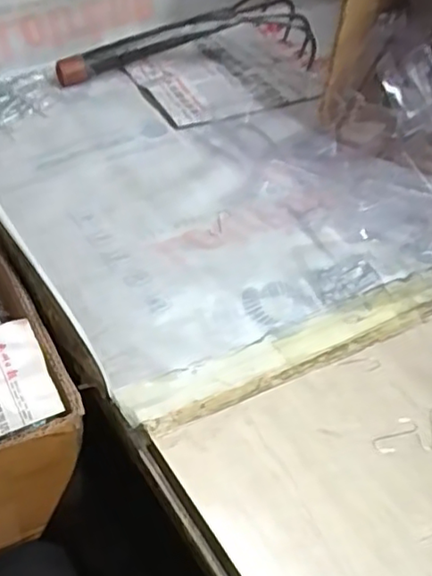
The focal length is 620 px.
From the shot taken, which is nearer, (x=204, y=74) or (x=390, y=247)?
(x=390, y=247)

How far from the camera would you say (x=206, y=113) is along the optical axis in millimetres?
705

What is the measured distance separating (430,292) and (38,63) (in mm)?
499

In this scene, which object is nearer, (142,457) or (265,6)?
(142,457)

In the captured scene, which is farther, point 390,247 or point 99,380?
point 390,247

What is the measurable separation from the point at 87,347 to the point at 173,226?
0.530ft

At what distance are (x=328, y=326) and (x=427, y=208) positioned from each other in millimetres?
188

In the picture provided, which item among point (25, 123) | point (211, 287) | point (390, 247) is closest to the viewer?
point (211, 287)

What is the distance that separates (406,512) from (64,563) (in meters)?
0.279

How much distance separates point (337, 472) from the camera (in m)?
0.416

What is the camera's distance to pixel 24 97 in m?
0.696

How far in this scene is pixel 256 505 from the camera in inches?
15.33

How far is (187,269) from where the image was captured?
1.759 feet

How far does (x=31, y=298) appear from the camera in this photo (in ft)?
1.705

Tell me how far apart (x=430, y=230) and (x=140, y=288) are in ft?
0.935

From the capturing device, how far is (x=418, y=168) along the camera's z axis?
0.673 meters

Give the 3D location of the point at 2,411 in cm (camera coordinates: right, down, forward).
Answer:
(-15.0, 8.6, 41.5)

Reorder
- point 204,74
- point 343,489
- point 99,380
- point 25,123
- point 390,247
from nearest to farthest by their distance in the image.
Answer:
point 343,489, point 99,380, point 390,247, point 25,123, point 204,74

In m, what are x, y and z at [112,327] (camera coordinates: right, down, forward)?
(-0.080, 0.031, 0.476)

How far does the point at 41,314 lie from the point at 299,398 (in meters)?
0.218

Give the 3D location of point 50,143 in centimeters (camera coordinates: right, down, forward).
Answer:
(-16.9, -14.5, 64.9)

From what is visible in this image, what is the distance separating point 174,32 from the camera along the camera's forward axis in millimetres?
758

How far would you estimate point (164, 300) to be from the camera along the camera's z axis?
0.505 meters
